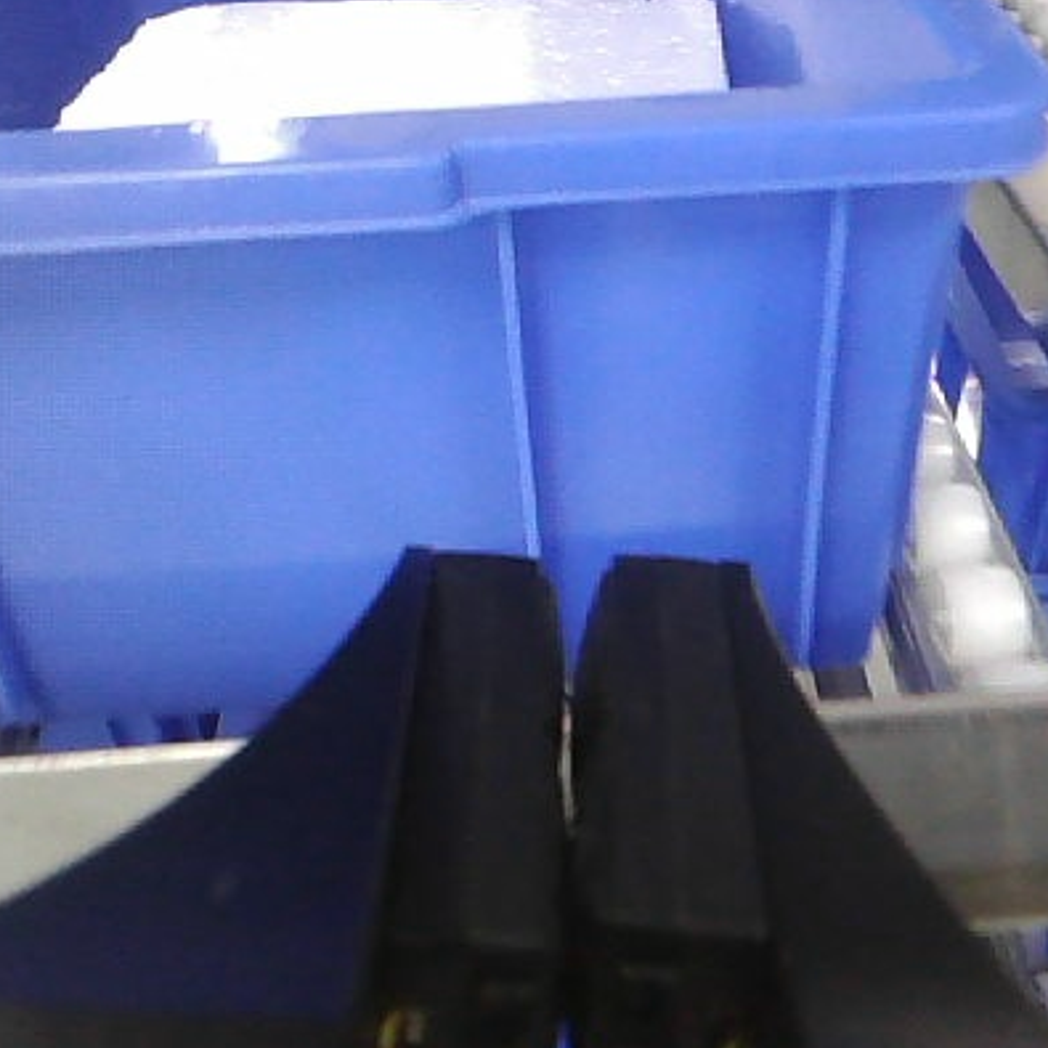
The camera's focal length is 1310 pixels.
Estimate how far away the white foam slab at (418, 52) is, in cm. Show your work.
Actual size ≈ 24.1 cm
Opposite edges: (107, 68), (716, 38)
Size in pixels = √((716 − 107)² + (68 − 38)²) = 610 px
Depth = focal length × actual size / size in pixels = 1310 × 24.1 / 610 = 51.8 cm
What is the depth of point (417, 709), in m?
0.092
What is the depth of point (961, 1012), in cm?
6.7
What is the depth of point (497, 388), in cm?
28.4
